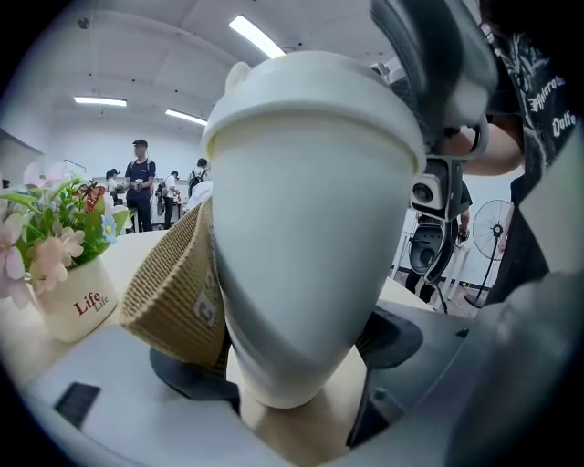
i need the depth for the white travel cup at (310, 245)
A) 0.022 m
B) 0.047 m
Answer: B) 0.047 m
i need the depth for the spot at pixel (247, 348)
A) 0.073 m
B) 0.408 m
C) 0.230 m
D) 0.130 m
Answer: A) 0.073 m
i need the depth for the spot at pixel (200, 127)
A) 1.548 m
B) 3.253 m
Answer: B) 3.253 m
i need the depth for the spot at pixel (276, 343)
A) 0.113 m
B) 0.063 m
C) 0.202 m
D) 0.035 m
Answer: B) 0.063 m
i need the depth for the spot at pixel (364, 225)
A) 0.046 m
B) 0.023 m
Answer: A) 0.046 m
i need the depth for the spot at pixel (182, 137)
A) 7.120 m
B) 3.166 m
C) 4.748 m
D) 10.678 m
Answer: B) 3.166 m
